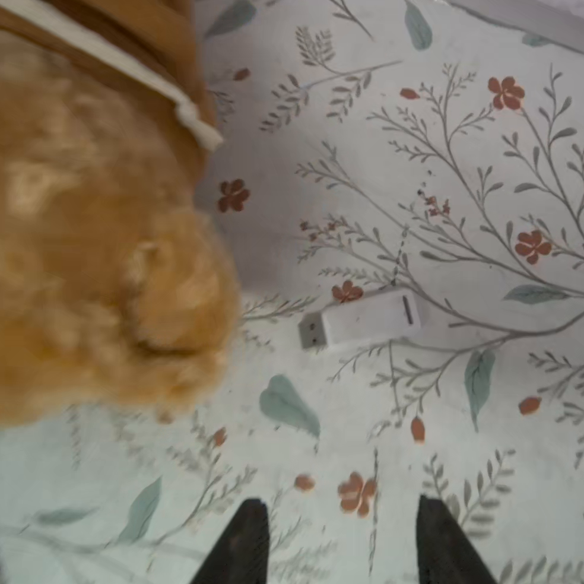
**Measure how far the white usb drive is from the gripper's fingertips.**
Distance is 3.7 inches.

